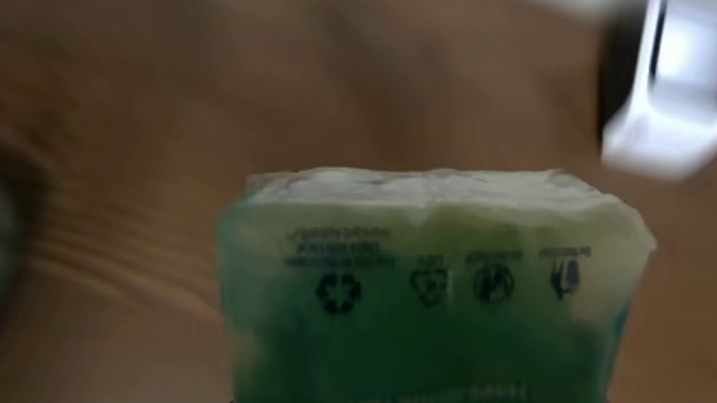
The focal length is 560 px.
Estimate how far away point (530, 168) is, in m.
0.440
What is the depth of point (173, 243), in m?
0.357
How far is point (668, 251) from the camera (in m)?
0.450
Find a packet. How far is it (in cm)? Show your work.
Position in the image: (429, 289)
Edges: (233, 340), (617, 343)
Span in the image = √((617 − 233)² + (343 − 340)²) = 384 px
Real span ≈ 4.5 cm
Depth = focal length × real span ÷ span in the image = 560 × 4.5 ÷ 384 = 6.6 cm
